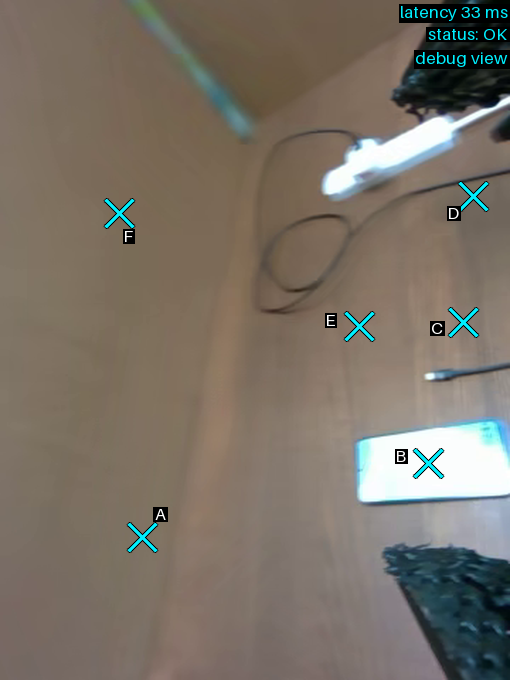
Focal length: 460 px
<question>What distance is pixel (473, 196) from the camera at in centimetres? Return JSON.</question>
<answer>{"answer_cm": 61.8}</answer>
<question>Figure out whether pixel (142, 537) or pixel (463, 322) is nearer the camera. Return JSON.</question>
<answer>{"answer": "pixel (463, 322)"}</answer>
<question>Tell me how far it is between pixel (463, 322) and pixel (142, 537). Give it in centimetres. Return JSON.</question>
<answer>{"answer_cm": 51.2}</answer>
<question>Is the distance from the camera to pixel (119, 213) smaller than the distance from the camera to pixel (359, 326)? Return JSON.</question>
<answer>{"answer": false}</answer>
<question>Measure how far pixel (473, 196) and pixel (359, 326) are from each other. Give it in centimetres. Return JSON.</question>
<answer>{"answer_cm": 23.6}</answer>
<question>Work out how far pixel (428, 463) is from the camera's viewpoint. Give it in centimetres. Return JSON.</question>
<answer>{"answer_cm": 49.1}</answer>
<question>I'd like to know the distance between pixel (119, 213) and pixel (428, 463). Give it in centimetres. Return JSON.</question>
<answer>{"answer_cm": 59.4}</answer>
